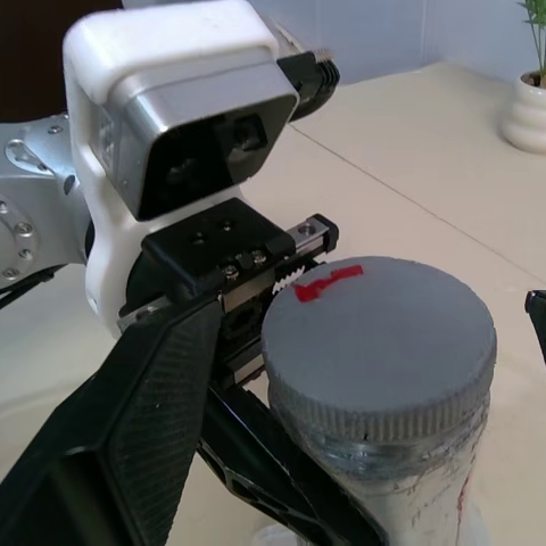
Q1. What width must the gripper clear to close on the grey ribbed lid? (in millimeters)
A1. 46mm

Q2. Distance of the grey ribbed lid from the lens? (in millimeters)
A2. 89mm

